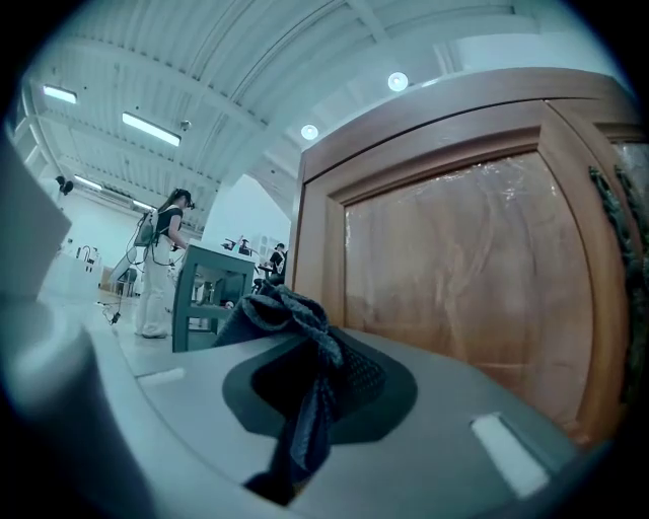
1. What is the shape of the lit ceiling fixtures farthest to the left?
They are long, narrow rectangles.
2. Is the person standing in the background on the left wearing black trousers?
No, the trousers worn by that person are white or very light in colour.
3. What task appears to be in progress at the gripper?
The gripper appears to be using a cloth to wipe a wooden cabinet or door.
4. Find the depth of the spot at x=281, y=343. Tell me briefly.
It's 7.5 cm away.
